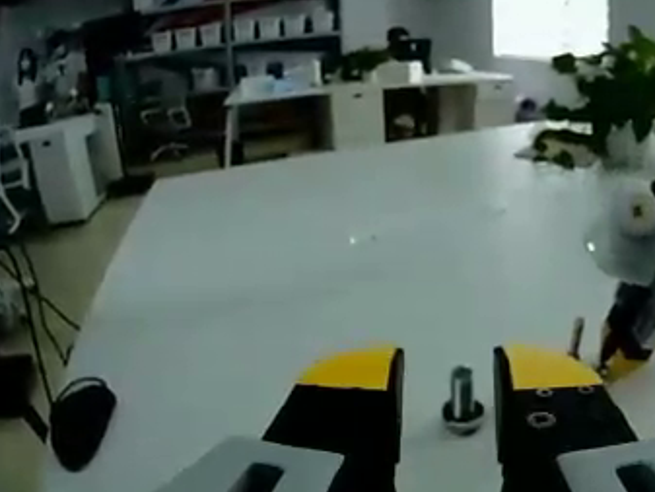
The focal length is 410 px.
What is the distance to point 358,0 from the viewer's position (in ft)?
16.353

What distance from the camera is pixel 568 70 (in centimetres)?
82.7

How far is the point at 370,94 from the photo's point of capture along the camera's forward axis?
2985mm

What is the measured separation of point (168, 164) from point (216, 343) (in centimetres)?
440.2

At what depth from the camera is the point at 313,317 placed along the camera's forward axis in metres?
0.519

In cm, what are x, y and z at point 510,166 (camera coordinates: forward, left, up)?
(93.9, -45.4, 19.4)

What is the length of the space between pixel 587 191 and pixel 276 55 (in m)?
5.221

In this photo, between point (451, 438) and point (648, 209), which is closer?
point (648, 209)

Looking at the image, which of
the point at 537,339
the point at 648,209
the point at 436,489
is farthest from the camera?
the point at 537,339

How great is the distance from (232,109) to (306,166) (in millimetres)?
2486

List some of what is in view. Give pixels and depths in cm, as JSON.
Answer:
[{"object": "larger stud", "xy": [461, 399], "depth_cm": 31.4}, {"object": "potted plant", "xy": [628, 90], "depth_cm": 72.9}, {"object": "small stud", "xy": [576, 339], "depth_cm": 34.7}]

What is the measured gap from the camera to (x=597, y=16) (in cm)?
238.1

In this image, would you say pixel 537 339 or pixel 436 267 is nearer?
pixel 537 339

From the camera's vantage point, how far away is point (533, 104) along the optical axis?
334.7cm

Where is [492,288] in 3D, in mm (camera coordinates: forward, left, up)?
(511, -214, -61)

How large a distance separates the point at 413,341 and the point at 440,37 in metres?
5.643

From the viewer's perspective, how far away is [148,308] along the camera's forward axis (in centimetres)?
57.0

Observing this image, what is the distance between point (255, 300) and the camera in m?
0.569
